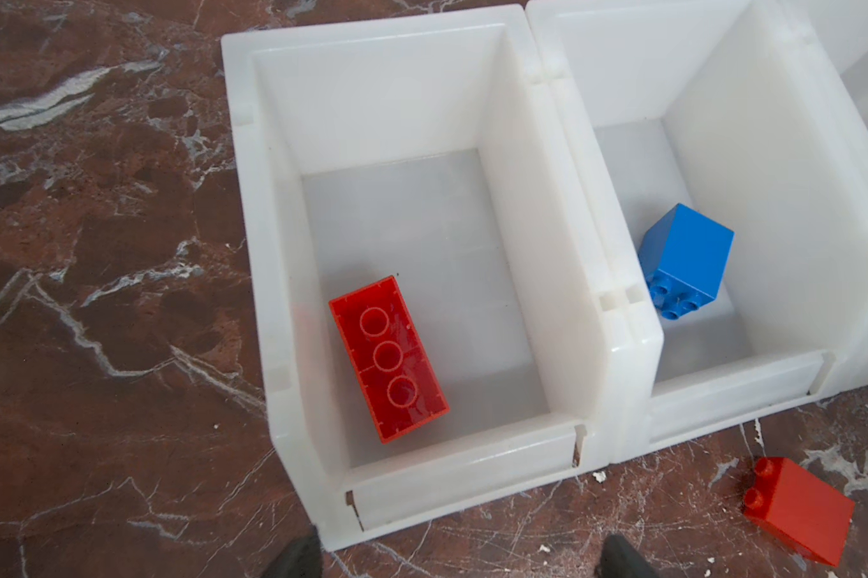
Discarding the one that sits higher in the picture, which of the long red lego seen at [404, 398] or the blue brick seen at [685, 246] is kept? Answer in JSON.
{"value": "the long red lego"}
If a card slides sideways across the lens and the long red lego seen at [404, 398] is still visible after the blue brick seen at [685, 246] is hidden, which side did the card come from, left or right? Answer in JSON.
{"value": "right"}
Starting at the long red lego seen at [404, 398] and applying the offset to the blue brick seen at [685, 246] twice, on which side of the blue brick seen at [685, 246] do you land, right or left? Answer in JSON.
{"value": "right"}
